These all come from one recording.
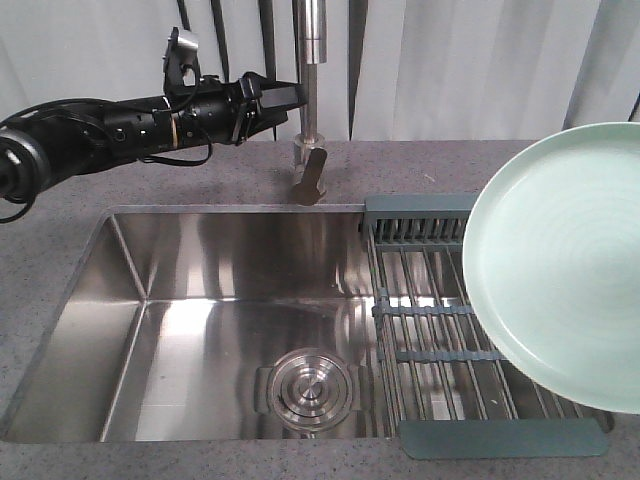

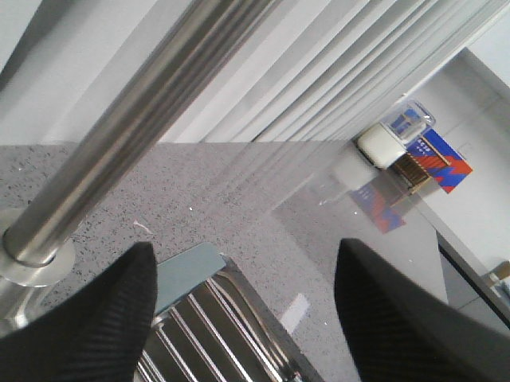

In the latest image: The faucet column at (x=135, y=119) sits 5.6 inches from the camera.
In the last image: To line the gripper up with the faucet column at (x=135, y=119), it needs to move 1.6 inches to the left.
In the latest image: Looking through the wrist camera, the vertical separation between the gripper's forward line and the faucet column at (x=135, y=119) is 1.5 inches up.
